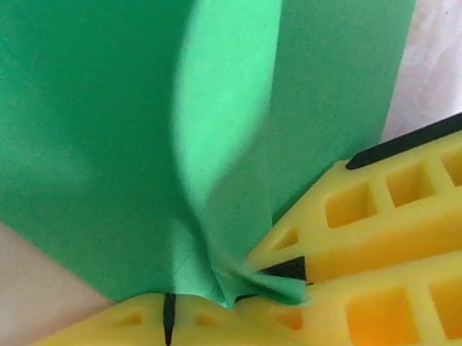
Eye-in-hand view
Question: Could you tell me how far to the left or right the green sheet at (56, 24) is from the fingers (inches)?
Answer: 0.6 inches left.

